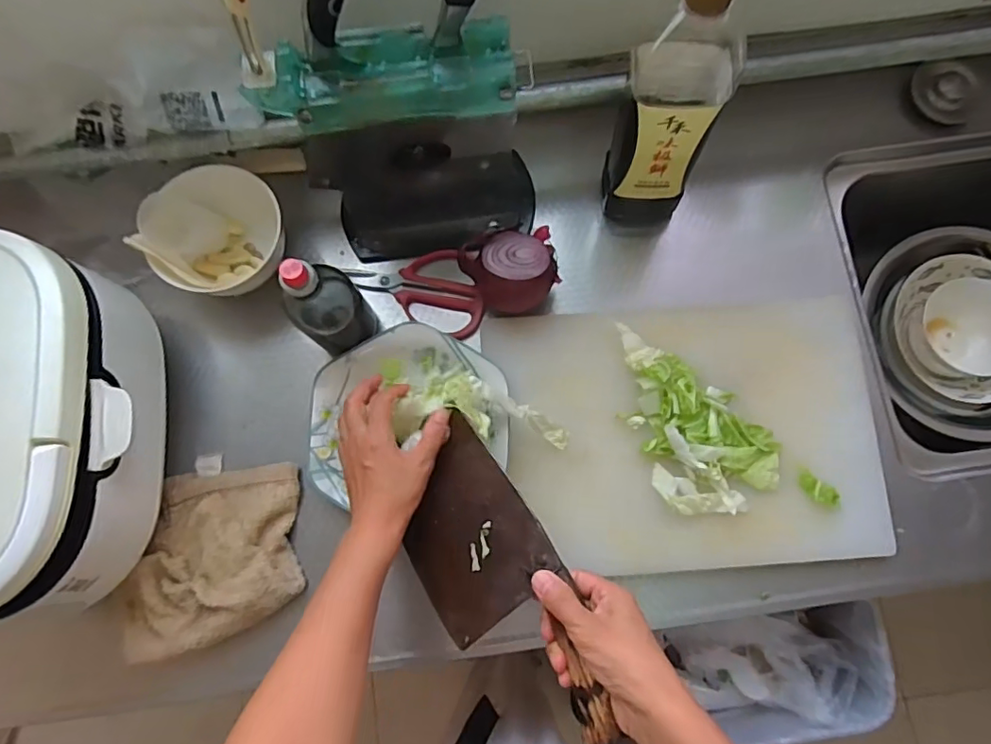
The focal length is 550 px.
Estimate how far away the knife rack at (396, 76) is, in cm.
45.1
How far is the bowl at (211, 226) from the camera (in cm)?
58.0
